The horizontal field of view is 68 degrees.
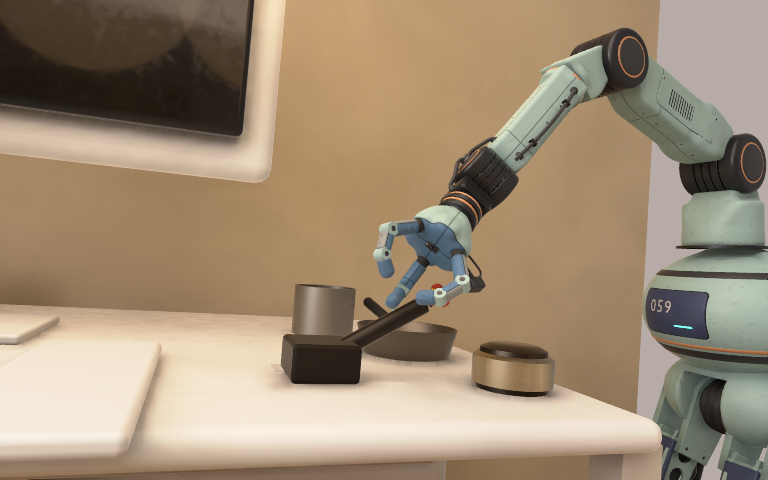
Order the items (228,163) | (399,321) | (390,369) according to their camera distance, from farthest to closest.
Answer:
(228,163)
(390,369)
(399,321)

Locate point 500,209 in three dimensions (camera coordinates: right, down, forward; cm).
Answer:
(37.1, -9.7, 180.4)

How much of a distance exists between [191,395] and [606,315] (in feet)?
5.354

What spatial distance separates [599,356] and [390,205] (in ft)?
2.935

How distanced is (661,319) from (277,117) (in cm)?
108.9

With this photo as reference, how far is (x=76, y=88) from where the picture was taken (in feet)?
2.963

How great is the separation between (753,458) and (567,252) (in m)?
0.881

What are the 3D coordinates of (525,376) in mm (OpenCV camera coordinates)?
(183, 176, 731)

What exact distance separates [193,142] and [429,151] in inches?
34.74

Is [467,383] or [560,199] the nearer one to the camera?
[467,383]

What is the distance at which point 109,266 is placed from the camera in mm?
1445

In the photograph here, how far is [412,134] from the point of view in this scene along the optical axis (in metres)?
1.714

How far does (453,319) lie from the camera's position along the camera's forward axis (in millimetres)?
1746

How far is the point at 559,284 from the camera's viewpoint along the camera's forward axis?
6.132ft

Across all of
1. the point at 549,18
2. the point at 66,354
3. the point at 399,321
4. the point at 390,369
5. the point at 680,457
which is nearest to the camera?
the point at 66,354

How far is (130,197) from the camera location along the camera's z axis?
1464mm

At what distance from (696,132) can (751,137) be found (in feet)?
0.492

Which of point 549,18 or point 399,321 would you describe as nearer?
point 399,321

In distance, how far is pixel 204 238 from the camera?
1.519 m

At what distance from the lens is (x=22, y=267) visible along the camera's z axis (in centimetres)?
138.5

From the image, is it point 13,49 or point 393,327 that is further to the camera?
point 13,49

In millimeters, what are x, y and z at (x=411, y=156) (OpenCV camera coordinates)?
(83, -252, 1711)

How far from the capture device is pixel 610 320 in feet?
6.335
